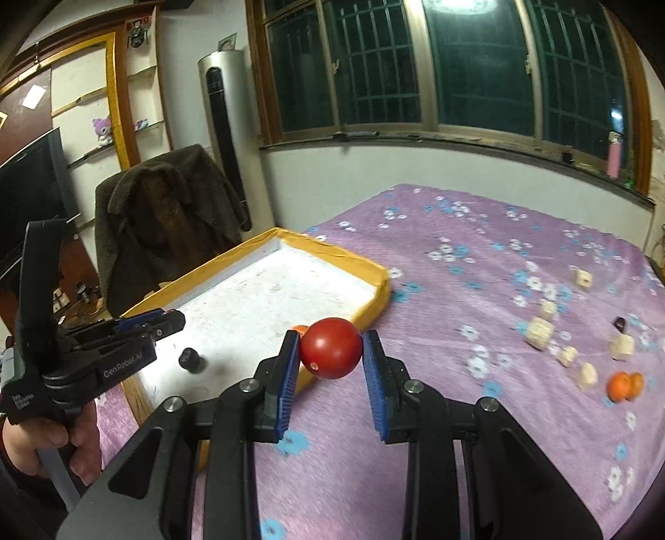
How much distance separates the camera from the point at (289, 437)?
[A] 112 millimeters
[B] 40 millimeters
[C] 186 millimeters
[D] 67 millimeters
C
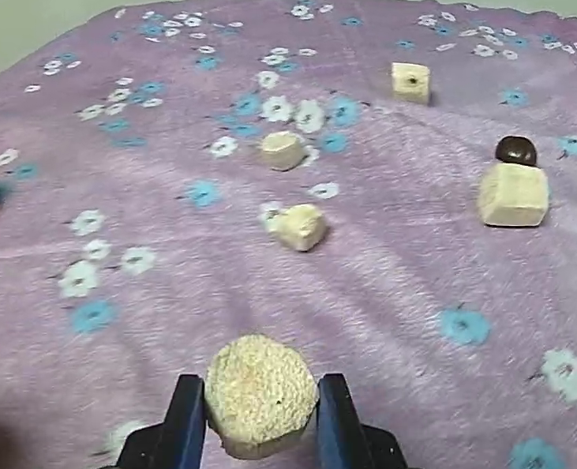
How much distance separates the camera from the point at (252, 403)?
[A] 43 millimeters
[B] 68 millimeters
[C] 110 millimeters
C
